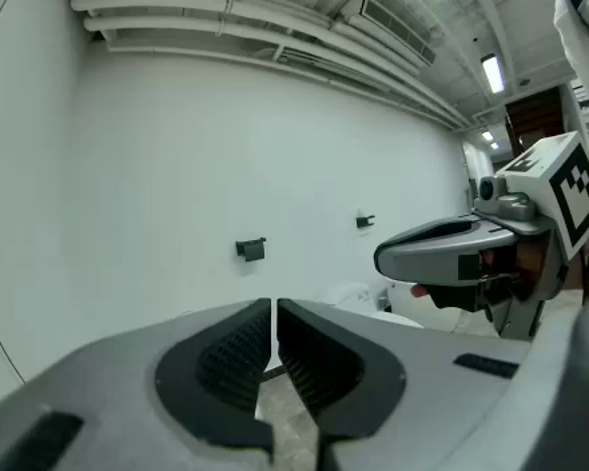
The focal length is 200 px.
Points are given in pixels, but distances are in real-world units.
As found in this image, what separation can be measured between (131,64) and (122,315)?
5.655 feet

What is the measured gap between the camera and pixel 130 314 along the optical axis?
0.975 m

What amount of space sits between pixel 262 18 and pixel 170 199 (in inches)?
54.66

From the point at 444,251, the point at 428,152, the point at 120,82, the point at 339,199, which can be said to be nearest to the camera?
the point at 444,251

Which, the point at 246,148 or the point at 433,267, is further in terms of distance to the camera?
the point at 246,148

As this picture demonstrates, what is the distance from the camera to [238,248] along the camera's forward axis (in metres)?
1.312

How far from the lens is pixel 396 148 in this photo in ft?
7.691

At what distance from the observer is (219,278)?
1.264 m

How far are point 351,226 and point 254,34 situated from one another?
1795mm

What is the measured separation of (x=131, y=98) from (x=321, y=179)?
1.588m

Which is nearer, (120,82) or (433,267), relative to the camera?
(433,267)

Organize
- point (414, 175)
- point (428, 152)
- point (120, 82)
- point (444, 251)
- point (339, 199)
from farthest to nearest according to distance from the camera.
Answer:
point (428, 152), point (414, 175), point (339, 199), point (120, 82), point (444, 251)

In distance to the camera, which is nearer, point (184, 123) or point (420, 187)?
point (184, 123)

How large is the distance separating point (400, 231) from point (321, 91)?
1.795m

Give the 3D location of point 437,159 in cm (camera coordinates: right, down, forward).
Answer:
(256.6, -124.1, 308.8)

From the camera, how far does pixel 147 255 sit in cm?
102.9

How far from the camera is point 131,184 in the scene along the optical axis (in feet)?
3.129

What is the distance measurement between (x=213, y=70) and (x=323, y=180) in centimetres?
130.3

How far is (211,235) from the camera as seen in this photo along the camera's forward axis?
4.033ft

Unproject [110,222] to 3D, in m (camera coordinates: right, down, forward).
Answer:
(-1.066, -0.038, 0.901)

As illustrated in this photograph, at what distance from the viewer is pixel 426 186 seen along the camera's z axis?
2.761m

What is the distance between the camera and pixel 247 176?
1344mm

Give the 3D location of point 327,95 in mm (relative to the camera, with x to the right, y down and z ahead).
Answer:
(378, -1409, 1759)
